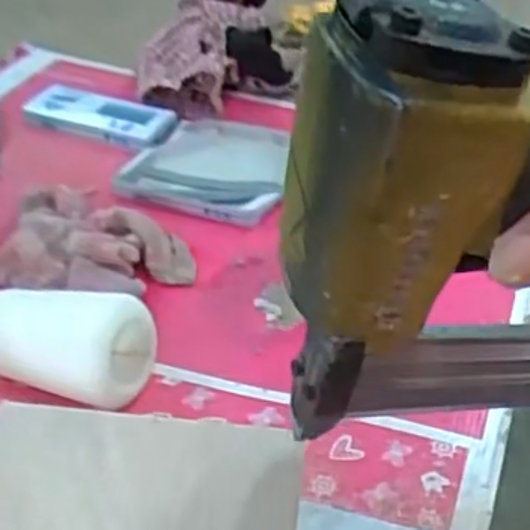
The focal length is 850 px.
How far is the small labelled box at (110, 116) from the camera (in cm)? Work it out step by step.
Endpoints: (28, 101), (169, 135)
True size: about 13.0 cm
Size in pixels = sqrt((169 - 28)^2 + (135 - 101)^2) = 145 px
Depth = focal length * true size / size in pixels = 850 * 13.0 / 145 = 76.2 cm
